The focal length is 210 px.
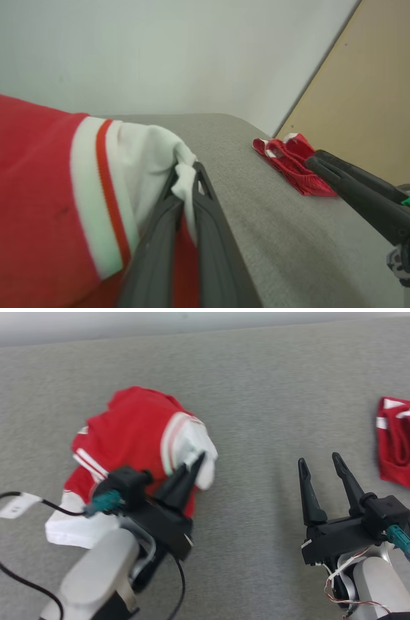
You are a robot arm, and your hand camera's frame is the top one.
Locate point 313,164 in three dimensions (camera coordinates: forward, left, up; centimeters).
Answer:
(21.4, -10.6, -1.1)

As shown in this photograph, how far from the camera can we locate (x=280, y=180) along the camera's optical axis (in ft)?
1.092

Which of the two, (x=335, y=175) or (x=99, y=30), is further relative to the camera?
(x=99, y=30)

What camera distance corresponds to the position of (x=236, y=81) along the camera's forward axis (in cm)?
69.5

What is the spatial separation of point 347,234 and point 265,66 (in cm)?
62.2

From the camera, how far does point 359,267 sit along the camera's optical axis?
250 millimetres

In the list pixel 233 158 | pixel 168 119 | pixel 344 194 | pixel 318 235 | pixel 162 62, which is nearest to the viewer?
pixel 344 194

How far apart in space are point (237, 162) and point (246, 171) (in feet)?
0.065

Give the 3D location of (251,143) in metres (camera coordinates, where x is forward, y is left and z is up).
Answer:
(0.422, -0.091, 0.021)

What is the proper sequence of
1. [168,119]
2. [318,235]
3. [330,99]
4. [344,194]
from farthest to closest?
[330,99] > [168,119] > [318,235] > [344,194]

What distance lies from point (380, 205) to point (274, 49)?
2.362 ft

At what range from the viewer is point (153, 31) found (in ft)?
1.327

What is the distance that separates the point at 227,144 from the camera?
1.178 ft

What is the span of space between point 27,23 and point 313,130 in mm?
1132

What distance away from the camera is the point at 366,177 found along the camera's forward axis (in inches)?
7.72

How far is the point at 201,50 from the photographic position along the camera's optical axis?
1.733ft

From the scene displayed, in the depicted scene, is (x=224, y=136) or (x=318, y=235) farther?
(x=224, y=136)

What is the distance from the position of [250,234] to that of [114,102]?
0.381 meters

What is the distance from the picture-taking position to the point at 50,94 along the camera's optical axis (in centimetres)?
33.0

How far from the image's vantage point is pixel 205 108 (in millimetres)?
669

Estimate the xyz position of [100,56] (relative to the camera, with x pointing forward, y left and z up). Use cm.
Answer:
(35.6, 19.1, 17.9)

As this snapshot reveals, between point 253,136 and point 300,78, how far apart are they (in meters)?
0.685

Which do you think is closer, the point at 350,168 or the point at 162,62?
the point at 350,168
